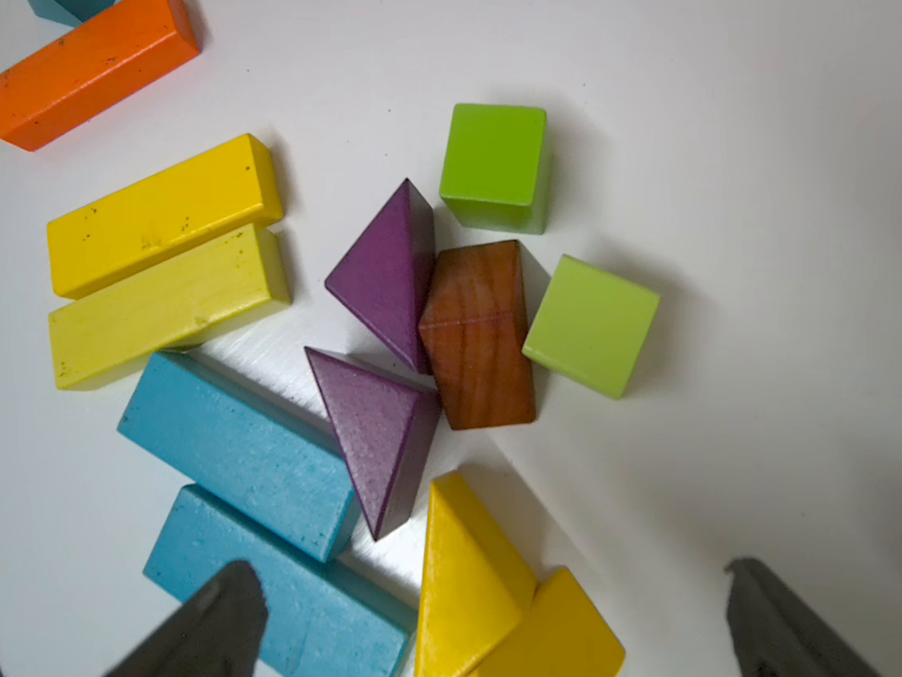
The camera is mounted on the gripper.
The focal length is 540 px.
[request] Please say distance from gripper finger tip until the green cube at (597, 310).
[reply] 0.080 meters
[request] How far should you strafe to line up with the yellow bar at (203, 293)?
[reply] 0.100 meters to the left
[request] Estimate the distance from the fingertips to the teal block at (342, 629).
[reply] 0.093 meters
